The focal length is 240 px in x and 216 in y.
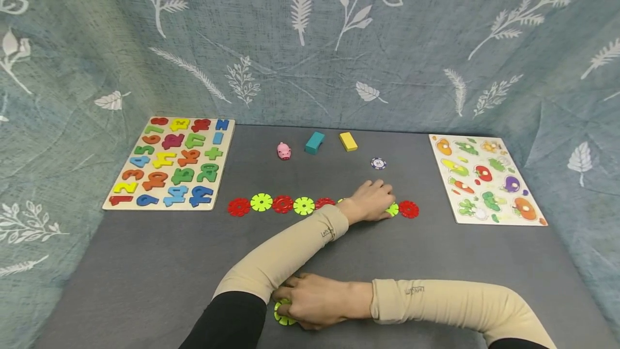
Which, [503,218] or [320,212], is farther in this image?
[503,218]

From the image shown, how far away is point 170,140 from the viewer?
0.598m

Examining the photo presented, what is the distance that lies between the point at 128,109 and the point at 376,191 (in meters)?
0.592

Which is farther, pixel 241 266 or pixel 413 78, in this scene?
pixel 413 78

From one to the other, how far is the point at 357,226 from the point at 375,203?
3.74 inches

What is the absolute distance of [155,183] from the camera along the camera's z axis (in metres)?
0.531

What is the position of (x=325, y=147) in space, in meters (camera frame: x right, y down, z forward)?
(0.014, -0.078, 0.648)

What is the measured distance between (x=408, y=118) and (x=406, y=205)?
281 millimetres

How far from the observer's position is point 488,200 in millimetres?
587

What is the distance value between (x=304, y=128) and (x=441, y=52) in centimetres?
37.6

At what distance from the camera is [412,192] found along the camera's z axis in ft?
1.931

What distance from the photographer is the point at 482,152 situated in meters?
0.674

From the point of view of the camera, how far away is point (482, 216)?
560 mm

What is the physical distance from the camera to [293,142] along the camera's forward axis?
0.644 metres

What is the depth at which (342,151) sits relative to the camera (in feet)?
2.111

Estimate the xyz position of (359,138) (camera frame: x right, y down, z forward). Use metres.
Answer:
(0.110, -0.109, 0.678)

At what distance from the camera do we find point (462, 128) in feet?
2.323

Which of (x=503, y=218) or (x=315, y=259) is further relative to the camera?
(x=503, y=218)

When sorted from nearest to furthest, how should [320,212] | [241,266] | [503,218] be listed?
[241,266]
[320,212]
[503,218]

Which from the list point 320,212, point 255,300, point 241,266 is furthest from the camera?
point 320,212

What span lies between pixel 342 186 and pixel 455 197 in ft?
0.910

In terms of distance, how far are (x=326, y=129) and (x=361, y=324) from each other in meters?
0.520

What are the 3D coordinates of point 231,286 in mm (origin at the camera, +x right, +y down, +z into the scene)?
(-111, 156, 298)
